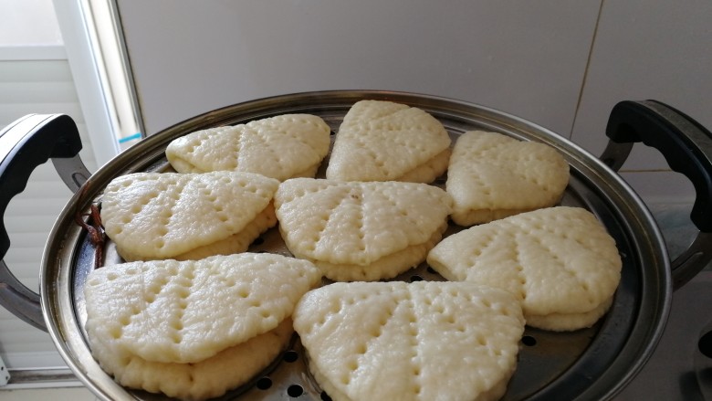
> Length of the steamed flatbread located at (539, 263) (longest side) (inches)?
roughly 3.7 inches
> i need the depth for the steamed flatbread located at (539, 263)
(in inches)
roughly 15.2 inches
